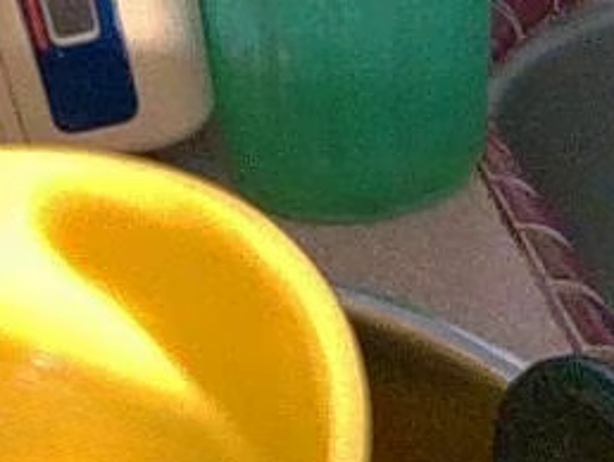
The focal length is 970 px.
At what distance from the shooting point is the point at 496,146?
247 millimetres

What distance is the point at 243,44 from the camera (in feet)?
0.662

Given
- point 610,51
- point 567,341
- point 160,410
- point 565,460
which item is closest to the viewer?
point 565,460

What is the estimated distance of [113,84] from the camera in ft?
0.666

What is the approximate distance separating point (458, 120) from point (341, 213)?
32 millimetres

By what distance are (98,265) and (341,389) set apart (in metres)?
0.055

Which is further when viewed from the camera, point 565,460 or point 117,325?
point 117,325

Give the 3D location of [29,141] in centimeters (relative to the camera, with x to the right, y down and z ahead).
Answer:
(-6.0, -2.0, 20.6)

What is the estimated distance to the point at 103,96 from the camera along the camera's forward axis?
0.669ft

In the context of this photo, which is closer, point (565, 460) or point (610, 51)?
point (565, 460)

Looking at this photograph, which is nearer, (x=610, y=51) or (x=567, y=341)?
(x=567, y=341)

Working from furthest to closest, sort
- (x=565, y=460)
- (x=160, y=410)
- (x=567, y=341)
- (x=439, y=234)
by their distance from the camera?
(x=439, y=234), (x=567, y=341), (x=160, y=410), (x=565, y=460)

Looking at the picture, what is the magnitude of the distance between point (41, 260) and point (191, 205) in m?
0.030

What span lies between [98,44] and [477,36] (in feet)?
0.261

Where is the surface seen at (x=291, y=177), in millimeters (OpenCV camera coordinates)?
(-4, -11, 216)

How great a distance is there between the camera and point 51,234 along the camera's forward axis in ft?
0.459

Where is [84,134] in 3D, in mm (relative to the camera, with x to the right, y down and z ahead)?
(-48, -21, 208)

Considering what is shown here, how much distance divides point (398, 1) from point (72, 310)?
0.093 m

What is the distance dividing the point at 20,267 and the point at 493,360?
0.230 feet

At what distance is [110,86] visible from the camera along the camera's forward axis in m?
0.203

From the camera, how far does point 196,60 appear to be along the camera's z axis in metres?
0.207

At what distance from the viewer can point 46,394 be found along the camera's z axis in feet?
0.477

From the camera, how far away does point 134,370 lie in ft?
0.467
